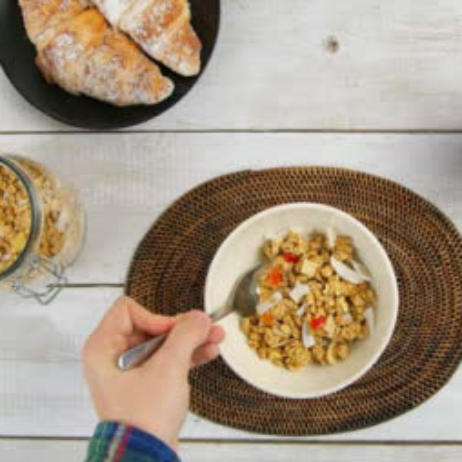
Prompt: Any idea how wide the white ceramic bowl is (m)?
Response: 0.149

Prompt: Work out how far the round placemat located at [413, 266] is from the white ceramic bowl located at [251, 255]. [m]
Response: 0.136

